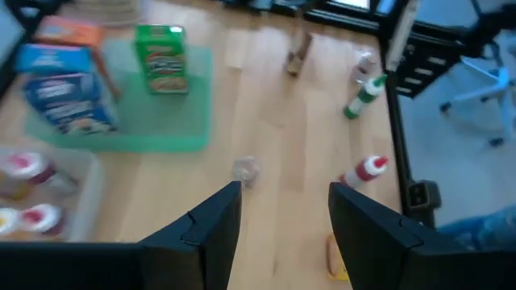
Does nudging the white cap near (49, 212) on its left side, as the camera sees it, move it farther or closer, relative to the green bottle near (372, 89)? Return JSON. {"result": "closer"}
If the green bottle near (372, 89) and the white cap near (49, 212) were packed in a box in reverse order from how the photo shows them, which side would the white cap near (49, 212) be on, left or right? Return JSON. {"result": "right"}
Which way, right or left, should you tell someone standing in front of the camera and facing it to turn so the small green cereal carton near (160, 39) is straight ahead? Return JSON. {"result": "right"}
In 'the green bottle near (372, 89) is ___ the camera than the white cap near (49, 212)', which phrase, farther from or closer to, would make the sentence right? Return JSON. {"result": "farther from"}
